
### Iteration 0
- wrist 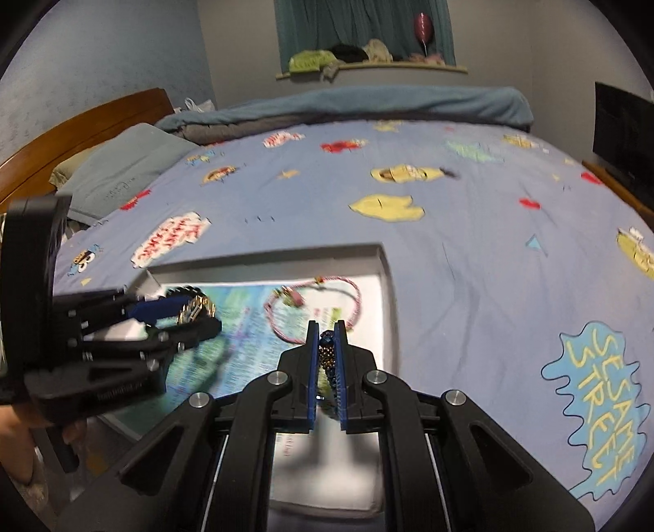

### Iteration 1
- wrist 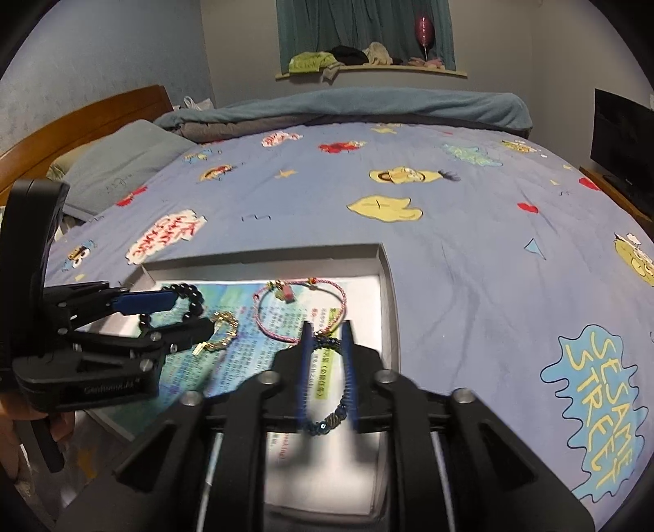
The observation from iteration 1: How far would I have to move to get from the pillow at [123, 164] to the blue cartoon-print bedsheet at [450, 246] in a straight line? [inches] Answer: 42.9 in.
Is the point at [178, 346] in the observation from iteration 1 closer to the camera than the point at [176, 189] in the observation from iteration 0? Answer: Yes.
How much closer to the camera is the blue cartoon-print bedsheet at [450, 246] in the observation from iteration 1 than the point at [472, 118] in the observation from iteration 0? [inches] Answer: 19.5 in.
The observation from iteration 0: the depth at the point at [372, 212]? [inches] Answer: 12.4 in.
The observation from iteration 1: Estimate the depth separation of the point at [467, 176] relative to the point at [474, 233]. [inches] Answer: 5.1 in.
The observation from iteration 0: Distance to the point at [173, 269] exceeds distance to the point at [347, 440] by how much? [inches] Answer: 5.6 in.
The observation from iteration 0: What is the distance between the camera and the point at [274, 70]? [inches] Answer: 65.1 in.
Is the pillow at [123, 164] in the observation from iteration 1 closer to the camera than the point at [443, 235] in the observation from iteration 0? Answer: No.
